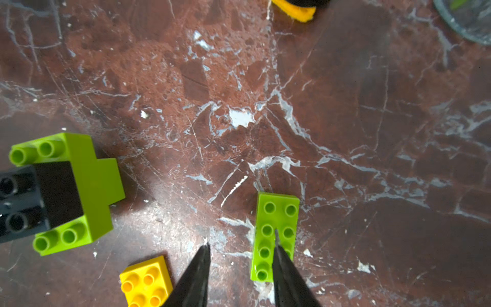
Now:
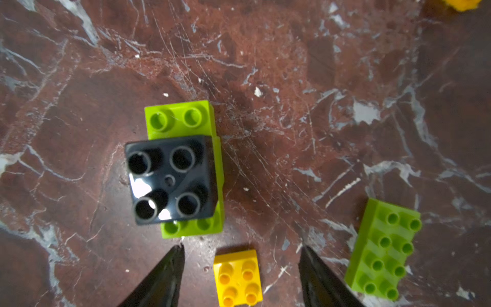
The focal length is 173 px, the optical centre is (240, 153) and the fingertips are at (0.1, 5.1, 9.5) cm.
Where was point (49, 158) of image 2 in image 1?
out of view
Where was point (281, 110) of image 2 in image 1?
[167, 126]
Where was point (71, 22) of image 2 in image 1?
out of view
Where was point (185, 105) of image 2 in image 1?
[44, 139]
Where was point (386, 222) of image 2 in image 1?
[264, 211]
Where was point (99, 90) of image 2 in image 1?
[5, 134]
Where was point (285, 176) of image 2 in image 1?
[179, 184]
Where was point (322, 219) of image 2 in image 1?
[220, 218]
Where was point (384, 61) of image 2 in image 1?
[249, 72]
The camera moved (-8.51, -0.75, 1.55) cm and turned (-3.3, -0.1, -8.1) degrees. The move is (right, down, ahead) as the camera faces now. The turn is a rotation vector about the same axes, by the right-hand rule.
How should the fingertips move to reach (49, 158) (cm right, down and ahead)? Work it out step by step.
Match in image 1: out of view, so can't triangulate
Estimated depth ≈ 12.4 cm
Right of the camera = (x - centre x) × depth / focal length = (49 - 240) × 12.4 / 173 = -13.7 cm
Down from the camera = (y - centre y) × depth / focal length = (158 - 153) × 12.4 / 173 = 0.4 cm
Offset = (right, down, depth) - fingertips = (-13.7, 0.4, 12.4) - (0.1, 5.1, 9.5) = (-13.8, -4.7, 2.9) cm
Would the fingertips close on that exact spot? no
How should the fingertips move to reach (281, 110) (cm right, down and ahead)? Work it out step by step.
Match in image 1: (167, 126)
Lens distortion: small
With the camera's turn undone = (167, 126) rotated by (3.3, 0.1, 8.1) degrees = (172, 106)
Disparity in x = 172 - 281 = -109 px
Pixels from centre = 172 - 240 = -68 px
Depth = (focal length × move right - pixels from centre × move ahead) / disparity = (173 × (-8.51) - (-68) × 1.55) / (-109) = (-1472.23 - (-105.4)) / (-109) = -1366.83 / (-109) = 12.5 cm
Right of the camera ≈ 3.0 cm
Down from the camera ≈ -2.9 cm
Offset = (right, down, depth) - fingertips = (3.0, -2.9, 12.5) - (0.1, 5.1, 9.5) = (2.9, -8.0, 3.0) cm
Would the fingertips close on that exact spot? no
